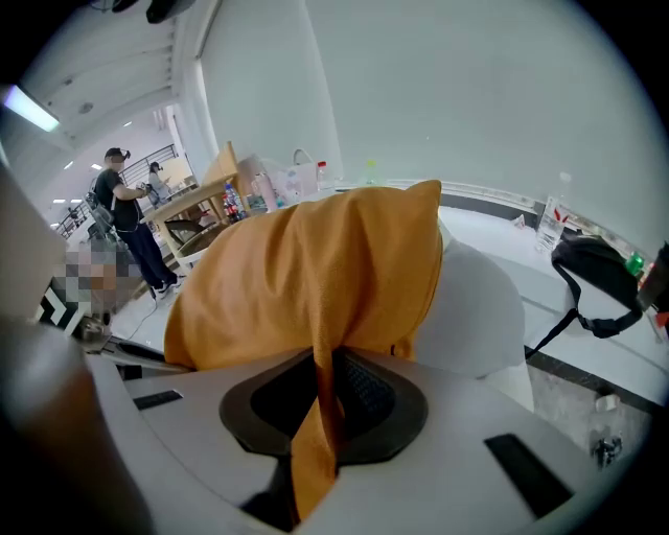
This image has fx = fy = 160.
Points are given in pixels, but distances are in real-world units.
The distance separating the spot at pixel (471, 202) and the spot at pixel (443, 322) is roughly 56 cm.
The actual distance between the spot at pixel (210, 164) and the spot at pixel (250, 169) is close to 64 cm.
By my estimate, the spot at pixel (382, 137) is 47 cm from the camera.
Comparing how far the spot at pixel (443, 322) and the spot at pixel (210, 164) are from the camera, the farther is the spot at pixel (210, 164).
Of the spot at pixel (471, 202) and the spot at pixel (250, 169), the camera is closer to the spot at pixel (471, 202).
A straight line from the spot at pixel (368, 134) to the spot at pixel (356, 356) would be 71 cm long.
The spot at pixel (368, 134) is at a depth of 49 cm.
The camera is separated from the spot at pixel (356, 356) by 9 cm.
